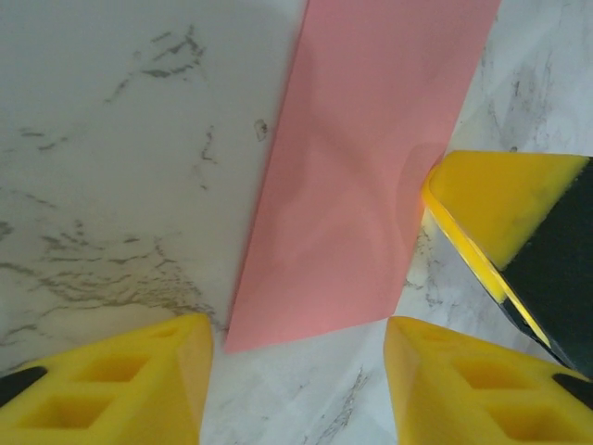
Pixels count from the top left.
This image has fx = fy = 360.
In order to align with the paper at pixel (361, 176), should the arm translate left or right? right
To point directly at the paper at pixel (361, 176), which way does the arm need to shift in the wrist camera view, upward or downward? up
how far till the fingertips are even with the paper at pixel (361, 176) roughly 4.8 cm
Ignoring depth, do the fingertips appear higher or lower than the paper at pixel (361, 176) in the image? lower
